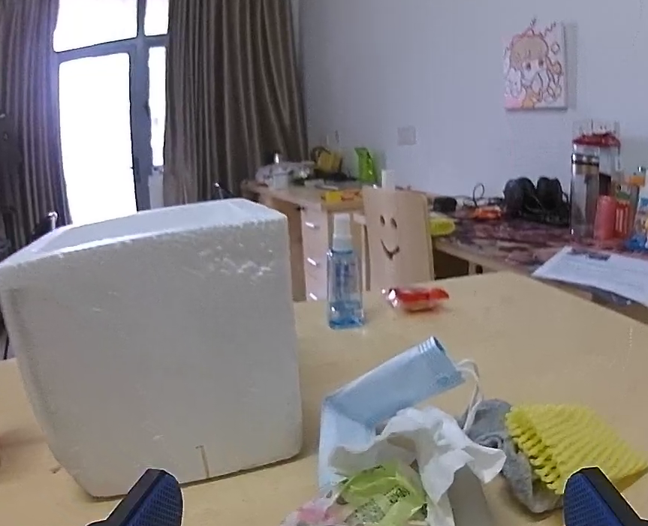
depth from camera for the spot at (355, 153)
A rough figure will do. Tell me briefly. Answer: Estimated at 2855 millimetres.
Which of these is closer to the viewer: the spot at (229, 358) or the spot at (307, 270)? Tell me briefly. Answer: Looks like the spot at (229, 358).
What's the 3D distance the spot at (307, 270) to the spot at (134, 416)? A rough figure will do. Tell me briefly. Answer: Somewhere around 1860 millimetres.
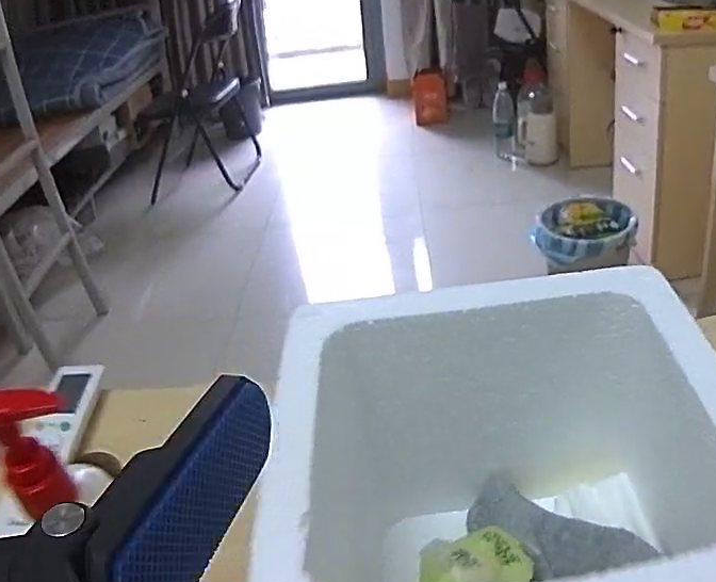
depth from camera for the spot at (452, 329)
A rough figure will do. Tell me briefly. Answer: Estimated at 294 millimetres.
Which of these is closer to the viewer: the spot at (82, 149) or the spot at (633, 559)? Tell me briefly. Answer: Looks like the spot at (633, 559).
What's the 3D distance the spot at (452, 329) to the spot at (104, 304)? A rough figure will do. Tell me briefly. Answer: Somewhere around 1979 millimetres.
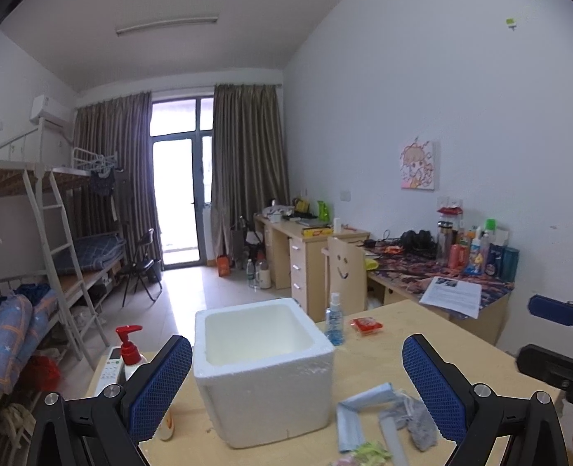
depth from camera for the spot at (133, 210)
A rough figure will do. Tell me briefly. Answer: Estimated at 3191 millimetres.
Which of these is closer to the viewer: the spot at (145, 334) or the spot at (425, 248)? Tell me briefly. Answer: Looks like the spot at (425, 248).
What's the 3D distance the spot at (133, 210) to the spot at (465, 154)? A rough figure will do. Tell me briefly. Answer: Somewhere around 3785 millimetres.
